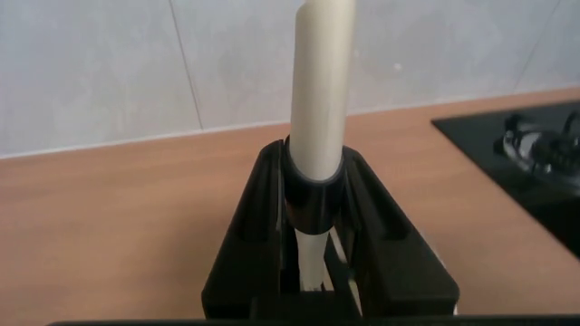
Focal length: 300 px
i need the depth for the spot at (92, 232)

around 0.429 m

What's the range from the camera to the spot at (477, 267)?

around 0.393 m

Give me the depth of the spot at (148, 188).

around 0.499 m

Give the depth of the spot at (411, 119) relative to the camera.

around 0.677 m

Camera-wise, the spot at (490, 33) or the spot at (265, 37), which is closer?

the spot at (265, 37)

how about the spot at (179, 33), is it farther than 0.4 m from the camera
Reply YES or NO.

YES

